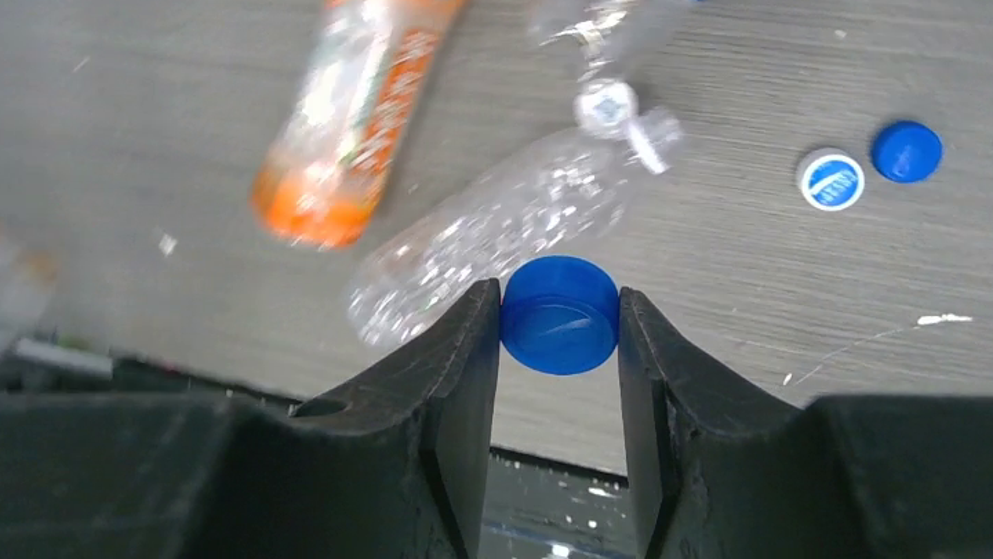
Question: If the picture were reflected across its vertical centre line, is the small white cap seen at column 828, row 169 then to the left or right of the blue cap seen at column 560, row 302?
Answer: left

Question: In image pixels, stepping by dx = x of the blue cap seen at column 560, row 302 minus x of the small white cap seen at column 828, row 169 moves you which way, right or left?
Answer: left

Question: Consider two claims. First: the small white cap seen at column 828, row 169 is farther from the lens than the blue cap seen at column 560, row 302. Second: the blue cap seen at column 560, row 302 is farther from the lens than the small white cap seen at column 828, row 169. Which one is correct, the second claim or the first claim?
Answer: the first claim

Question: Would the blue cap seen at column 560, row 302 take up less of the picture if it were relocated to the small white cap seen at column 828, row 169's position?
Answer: yes

